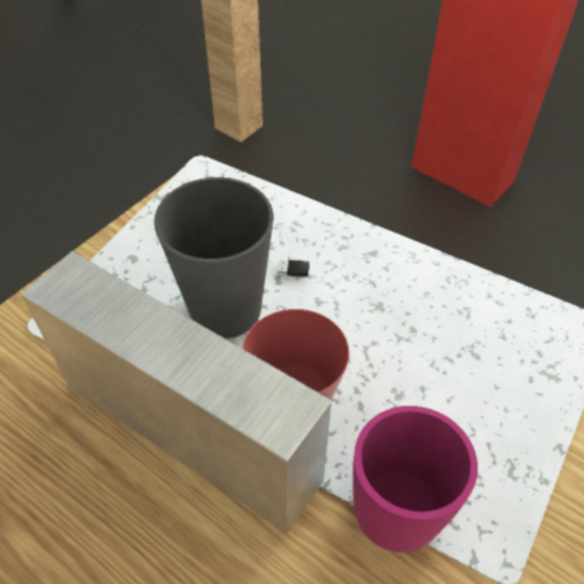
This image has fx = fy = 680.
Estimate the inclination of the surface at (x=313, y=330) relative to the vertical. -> Around 10°
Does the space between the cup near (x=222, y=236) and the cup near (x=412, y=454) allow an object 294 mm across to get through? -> No
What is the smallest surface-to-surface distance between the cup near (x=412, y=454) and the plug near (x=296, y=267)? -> Around 196 mm
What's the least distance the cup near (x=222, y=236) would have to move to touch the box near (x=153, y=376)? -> Around 43 mm
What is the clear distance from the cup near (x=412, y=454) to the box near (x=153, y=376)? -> Around 19 mm
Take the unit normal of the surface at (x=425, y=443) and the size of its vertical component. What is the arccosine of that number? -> Around 86°
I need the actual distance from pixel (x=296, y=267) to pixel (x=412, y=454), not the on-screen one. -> Around 217 mm
